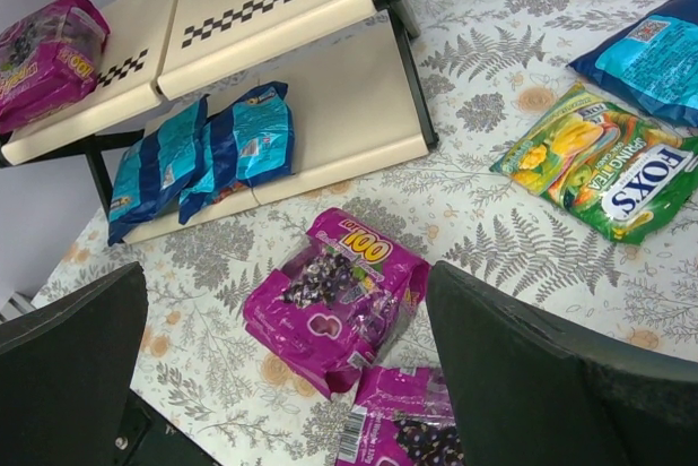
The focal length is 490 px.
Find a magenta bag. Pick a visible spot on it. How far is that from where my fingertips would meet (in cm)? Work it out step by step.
Where the fingertips would meet: at (285, 274), depth ≈ 14.9 cm
Magenta bag: at (331, 304), depth ≈ 47.9 cm
Forward = object depth − fingertip depth = 47.9 − 14.9 = 33.0 cm
Right of the fingertips ≈ 4.3 cm
Down from the fingertips ≈ 7.1 cm
Total distance = √(forward² + right² + down²) = √(33.0² + 4.3² + 7.1²) = 34.0 cm
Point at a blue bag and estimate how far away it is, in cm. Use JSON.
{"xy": [677, 63], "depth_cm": 47.2}
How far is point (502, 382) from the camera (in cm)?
9.7
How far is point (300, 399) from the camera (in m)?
0.505
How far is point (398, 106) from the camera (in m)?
0.616
